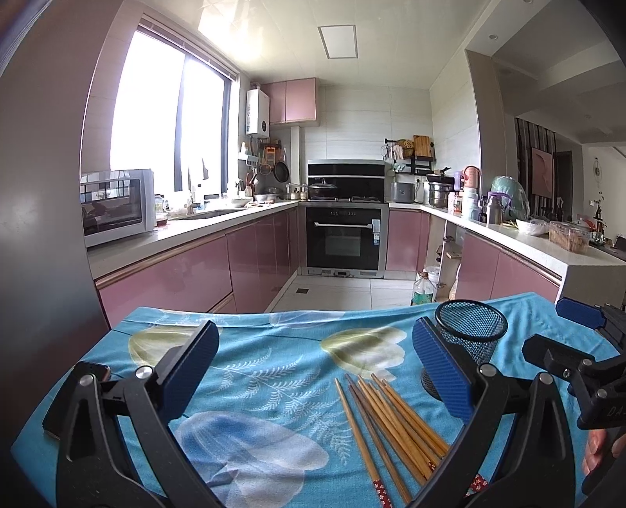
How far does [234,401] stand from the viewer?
22.3 centimetres

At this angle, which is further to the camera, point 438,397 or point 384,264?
point 384,264

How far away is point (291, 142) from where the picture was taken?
9.035 feet

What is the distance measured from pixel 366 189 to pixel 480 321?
2.584 meters

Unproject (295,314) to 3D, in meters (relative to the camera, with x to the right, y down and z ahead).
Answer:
(-0.034, 0.108, 0.406)

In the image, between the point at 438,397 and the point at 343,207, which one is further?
the point at 343,207

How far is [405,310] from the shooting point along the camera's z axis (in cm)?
40.8

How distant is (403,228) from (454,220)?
97.4 cm

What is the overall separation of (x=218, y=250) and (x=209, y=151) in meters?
1.453

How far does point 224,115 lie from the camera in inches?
82.33

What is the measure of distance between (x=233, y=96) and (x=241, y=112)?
0.717 feet

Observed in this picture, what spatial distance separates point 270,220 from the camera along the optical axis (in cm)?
172.1

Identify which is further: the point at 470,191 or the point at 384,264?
the point at 384,264

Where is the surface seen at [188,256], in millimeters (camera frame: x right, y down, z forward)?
(-484, 16, 831)

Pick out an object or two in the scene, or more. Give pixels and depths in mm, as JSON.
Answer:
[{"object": "oven", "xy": [344, 234], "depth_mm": 2439}, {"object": "blue floral tablecloth", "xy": [250, 375], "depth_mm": 267}]

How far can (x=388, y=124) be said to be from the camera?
2.535 metres

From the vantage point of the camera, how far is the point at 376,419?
201mm

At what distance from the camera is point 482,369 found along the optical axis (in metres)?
0.064
